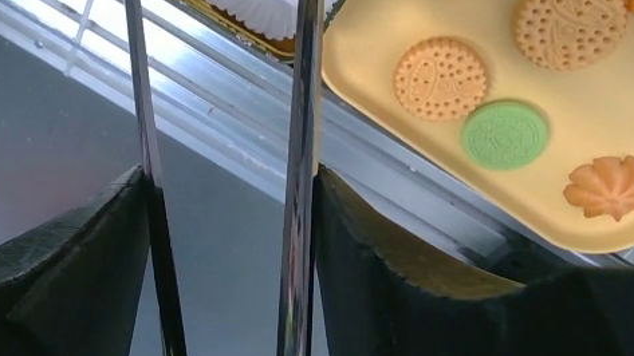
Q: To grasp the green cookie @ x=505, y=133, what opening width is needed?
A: Somewhere near 4.5 centimetres.
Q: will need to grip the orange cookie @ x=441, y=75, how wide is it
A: About 4.7 centimetres across.
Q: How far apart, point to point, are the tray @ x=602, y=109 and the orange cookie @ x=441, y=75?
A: Around 8.5 centimetres.
